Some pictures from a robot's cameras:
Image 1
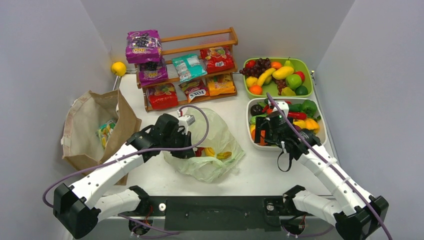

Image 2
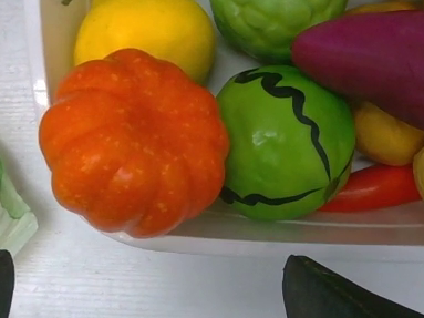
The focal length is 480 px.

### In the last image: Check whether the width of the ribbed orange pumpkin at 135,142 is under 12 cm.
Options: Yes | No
Yes

